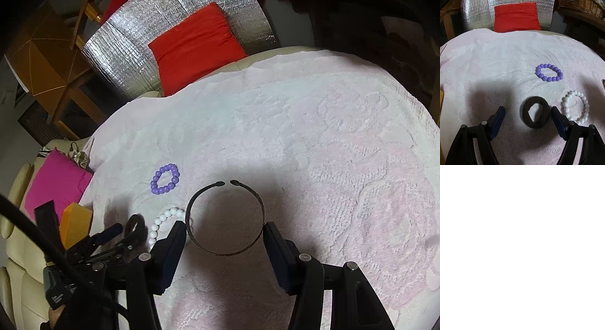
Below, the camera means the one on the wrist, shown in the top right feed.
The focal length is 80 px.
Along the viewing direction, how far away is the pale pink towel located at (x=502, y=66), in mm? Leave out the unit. 183
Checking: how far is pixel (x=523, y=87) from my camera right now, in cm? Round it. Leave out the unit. 14
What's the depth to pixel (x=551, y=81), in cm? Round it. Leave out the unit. 15
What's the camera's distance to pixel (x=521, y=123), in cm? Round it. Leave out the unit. 10
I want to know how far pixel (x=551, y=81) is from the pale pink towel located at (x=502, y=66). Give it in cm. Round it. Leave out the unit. 12
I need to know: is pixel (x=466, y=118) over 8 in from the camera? no
